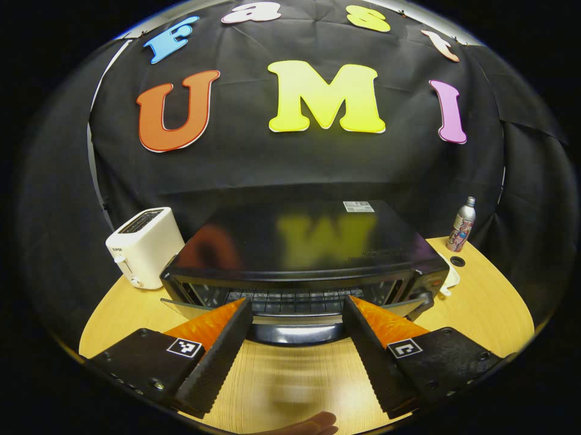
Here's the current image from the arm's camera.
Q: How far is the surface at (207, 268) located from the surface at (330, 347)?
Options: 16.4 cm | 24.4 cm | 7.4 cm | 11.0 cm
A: 24.4 cm
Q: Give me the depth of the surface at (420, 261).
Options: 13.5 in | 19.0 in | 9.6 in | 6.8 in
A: 6.8 in
